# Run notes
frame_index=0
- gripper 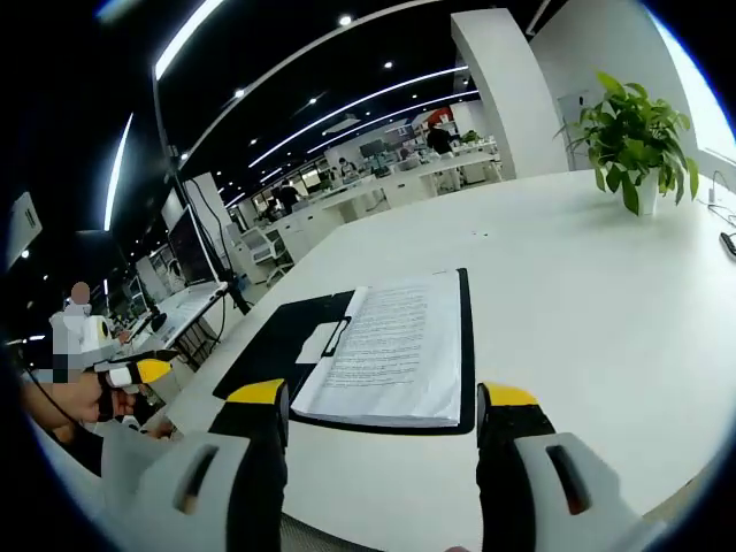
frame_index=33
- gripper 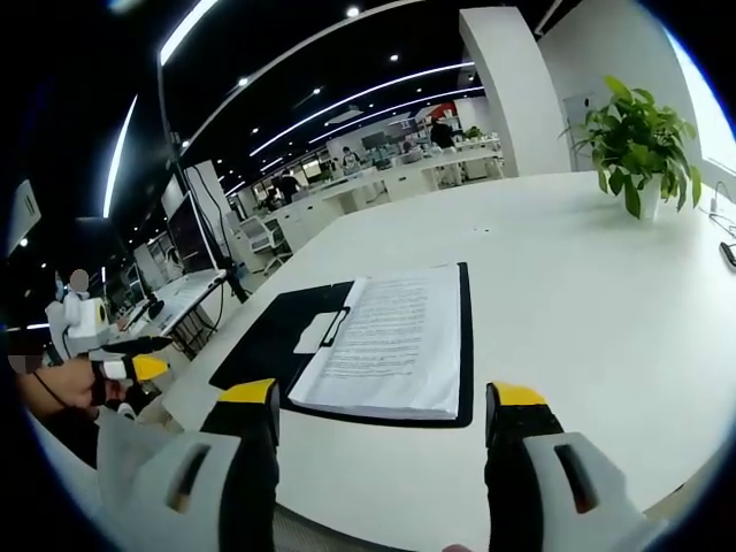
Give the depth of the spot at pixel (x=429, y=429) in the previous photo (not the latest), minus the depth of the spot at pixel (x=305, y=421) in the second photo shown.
-4.9 cm
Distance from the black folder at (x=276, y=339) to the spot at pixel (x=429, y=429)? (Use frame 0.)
38.5 cm
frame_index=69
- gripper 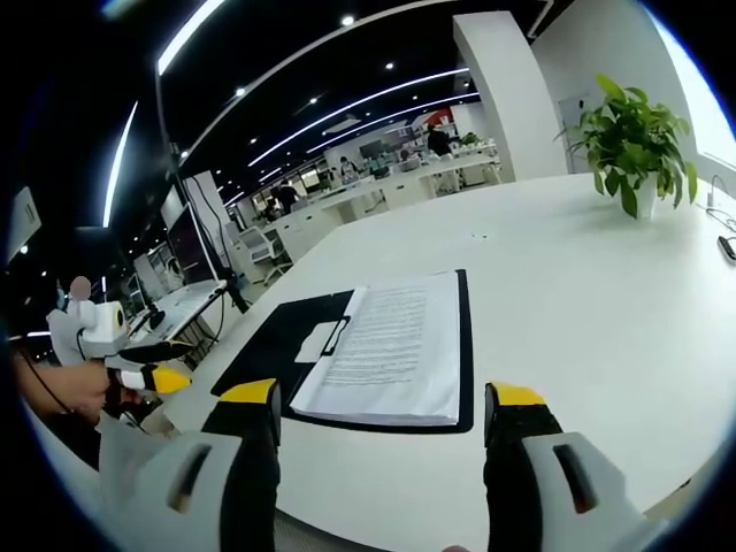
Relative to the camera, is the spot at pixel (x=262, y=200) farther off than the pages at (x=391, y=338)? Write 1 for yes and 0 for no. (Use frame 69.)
1
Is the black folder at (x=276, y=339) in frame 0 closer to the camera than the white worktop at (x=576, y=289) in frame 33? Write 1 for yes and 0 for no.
0
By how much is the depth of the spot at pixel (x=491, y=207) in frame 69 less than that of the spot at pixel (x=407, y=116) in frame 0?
474.5 cm
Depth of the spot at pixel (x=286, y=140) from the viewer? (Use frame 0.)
465.7 cm
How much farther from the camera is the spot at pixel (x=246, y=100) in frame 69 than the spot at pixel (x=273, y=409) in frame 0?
249.0 cm
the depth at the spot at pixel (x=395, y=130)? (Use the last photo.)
451.9 cm
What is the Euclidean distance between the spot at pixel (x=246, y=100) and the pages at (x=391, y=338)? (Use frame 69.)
423.1 cm
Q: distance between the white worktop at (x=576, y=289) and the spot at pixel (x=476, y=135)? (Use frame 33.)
580.3 cm
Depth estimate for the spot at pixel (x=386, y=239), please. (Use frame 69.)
77.5 cm
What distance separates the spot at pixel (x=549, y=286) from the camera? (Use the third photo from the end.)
30.5 cm
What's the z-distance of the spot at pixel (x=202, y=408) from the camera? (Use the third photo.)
33.4 cm
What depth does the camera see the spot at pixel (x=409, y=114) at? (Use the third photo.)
536.0 cm
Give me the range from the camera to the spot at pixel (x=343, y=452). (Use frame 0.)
21.5 cm
